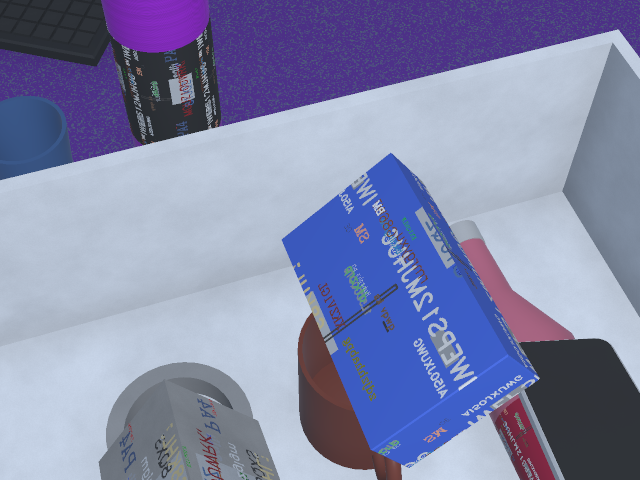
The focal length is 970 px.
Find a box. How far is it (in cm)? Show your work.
Pixel: (404, 314)
Edge pixels: (329, 352), (472, 267)
Apparent size = √((472 − 329)² + (352 − 267)²) = 166 px
Real size ≈ 9.8 cm
Depth = focal length × real size / apparent size = 970 × 9.8 / 166 = 57.3 cm
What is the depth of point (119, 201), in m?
0.64
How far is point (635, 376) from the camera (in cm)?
71.1
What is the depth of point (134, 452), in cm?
56.5
